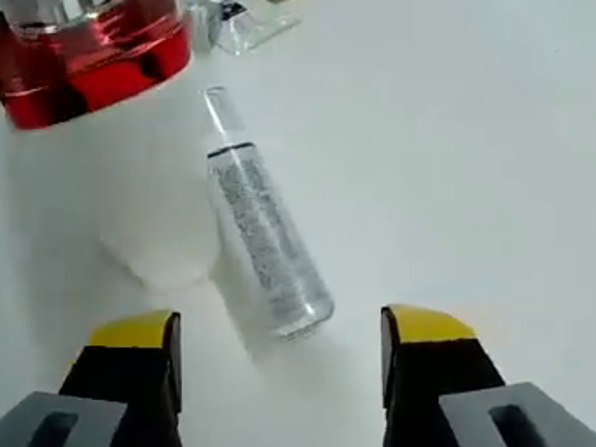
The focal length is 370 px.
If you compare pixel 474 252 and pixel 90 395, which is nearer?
pixel 90 395

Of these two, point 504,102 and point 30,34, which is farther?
point 504,102

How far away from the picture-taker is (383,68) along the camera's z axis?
23.2 cm

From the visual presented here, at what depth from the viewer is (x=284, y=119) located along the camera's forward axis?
8.04 inches

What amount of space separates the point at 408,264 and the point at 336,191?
0.052m

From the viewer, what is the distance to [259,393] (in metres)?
0.145

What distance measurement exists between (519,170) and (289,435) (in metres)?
0.202

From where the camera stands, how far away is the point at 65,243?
0.520 ft

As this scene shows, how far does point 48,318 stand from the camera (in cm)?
14.2

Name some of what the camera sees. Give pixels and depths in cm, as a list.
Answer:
- red metallic collar (86, 63): 4.7 cm

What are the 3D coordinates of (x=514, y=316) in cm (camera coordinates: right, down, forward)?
(11.3, 5.5, 16.8)

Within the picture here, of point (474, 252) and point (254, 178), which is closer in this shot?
point (254, 178)

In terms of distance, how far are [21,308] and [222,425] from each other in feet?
0.358

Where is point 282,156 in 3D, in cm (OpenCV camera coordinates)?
(-0.8, -3.6, 19.4)

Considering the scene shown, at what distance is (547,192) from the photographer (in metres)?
0.204

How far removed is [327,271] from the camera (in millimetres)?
171

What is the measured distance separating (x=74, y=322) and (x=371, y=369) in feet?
0.441

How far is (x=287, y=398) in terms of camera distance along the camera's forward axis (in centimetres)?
14.5
